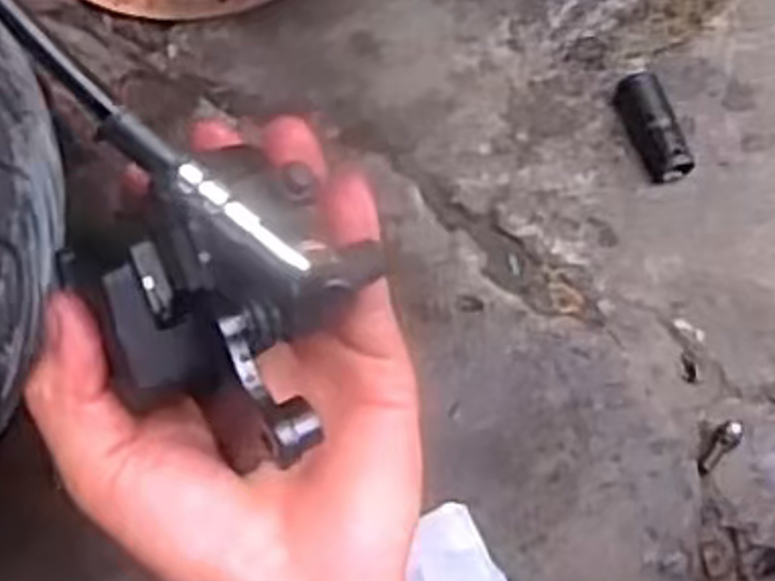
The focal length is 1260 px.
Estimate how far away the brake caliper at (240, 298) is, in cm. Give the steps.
Opposite edges: (261, 153), (139, 412)
Actual span ≈ 7.7 cm
Apparent span = √((261 − 139)² + (412 − 153)²) = 286 px
Depth = focal length × actual span / apparent span = 1260 × 7.7 / 286 = 33.9 cm
